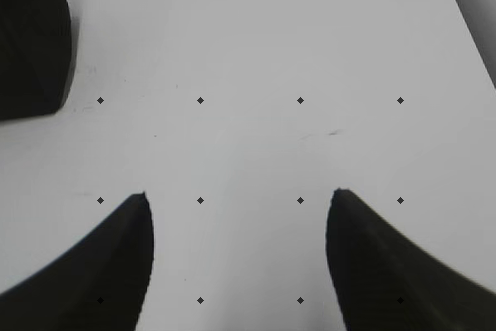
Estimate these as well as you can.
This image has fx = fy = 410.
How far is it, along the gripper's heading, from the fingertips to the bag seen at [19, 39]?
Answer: The approach-axis offset between the TCP and the bag seen at [19, 39] is 10.4in.
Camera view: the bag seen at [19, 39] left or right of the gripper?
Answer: Relative to my fingers, the bag seen at [19, 39] is on my left.
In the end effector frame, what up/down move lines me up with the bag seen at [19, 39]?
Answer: The up/down move of the end effector in its own frame that lines it up with the bag seen at [19, 39] is 0.2in up.
